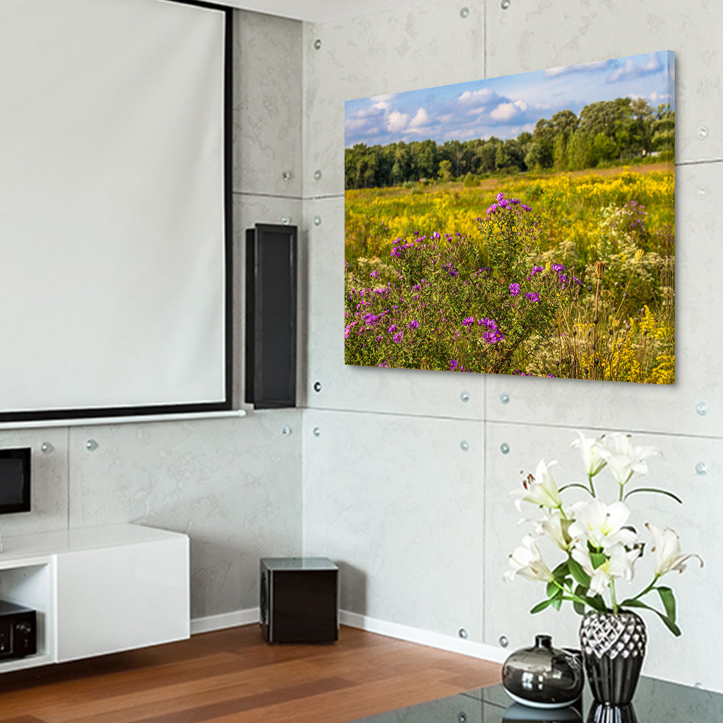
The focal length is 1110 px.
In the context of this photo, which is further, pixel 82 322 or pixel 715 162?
pixel 82 322

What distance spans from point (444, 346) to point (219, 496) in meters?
1.33

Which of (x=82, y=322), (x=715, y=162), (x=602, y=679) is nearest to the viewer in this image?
(x=602, y=679)

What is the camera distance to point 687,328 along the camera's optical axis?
4.07m

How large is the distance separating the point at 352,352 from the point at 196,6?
68.3 inches

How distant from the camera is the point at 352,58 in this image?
530 cm

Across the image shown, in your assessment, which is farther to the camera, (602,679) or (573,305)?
(573,305)

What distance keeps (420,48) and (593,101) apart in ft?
3.46

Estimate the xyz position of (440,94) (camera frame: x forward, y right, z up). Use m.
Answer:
(4.82, 0.34, 1.15)

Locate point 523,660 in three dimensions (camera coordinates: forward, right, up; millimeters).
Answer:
(2680, 391, -720)

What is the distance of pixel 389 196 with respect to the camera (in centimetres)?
503

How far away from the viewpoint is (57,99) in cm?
464

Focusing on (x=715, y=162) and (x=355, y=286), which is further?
(x=355, y=286)

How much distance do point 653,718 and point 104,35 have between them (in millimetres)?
3607

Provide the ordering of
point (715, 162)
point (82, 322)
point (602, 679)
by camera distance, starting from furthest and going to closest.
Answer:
point (82, 322) > point (715, 162) > point (602, 679)

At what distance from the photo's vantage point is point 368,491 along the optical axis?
5258mm

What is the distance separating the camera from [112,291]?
4836 millimetres

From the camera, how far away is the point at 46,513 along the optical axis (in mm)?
4676

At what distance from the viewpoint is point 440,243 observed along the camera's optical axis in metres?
4.80

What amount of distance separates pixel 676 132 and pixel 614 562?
7.37ft

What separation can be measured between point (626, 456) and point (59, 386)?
2.96 meters

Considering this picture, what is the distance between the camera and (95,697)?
422 centimetres

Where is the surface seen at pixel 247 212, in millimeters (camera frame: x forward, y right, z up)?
(5340, -547, 712)
